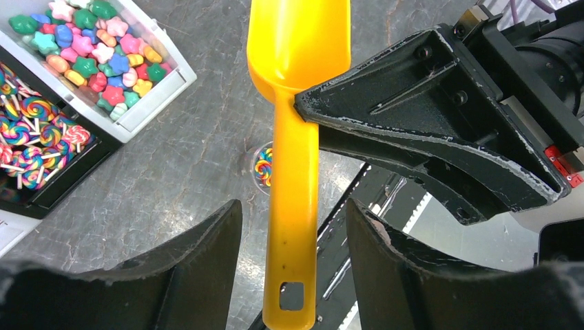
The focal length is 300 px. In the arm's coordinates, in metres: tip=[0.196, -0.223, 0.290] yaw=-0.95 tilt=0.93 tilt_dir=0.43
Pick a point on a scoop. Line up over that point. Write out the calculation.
Scoop: at (299, 38)
Where the gripper would land: (292, 202)
Error right in the picture ~ 0.009 m
Error up in the picture ~ 0.091 m
Picture right, in the arm's axes = (cos(yaw), sin(yaw)) = (cos(-0.95), sin(-0.95)) = (0.582, -0.813)
Picture up, in the arm's axes = (-sin(yaw), cos(yaw)) = (0.813, 0.582)
Move = error right * picture right + error up * picture up = 0.009 * (0.582, -0.813) + 0.091 * (0.813, 0.582) = (0.079, 0.046) m
Goal = tip + move = (0.196, -0.223) + (0.079, 0.046) = (0.275, -0.177) m
Length of the move = sqrt(0.079**2 + 0.046**2) = 0.091 m
Lined up to begin with (within 0.02 m)? 0.091 >= 0.02, so no
